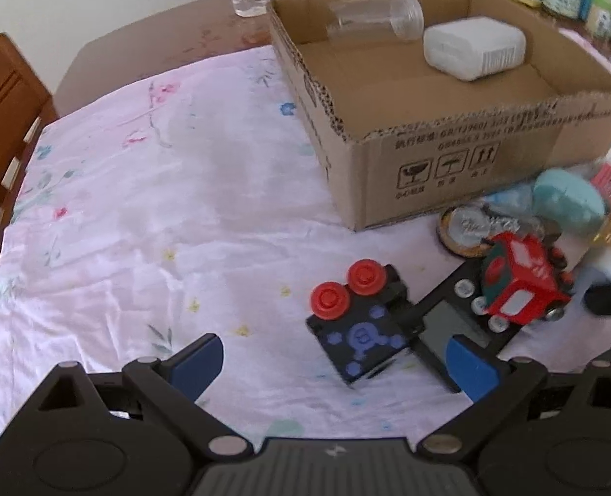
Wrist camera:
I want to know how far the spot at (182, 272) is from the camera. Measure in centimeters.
21.9 centimeters, roughly.
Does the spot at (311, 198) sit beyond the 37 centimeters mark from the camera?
No
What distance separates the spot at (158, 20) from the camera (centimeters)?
The spot at (158, 20) sits about 49.6 centimeters away.
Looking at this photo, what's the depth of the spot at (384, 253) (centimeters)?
Depth: 21.5 centimeters.
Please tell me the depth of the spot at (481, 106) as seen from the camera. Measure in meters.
That's 0.257 meters.
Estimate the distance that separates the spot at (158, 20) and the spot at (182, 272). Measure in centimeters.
That's roughly 51.9 centimeters.
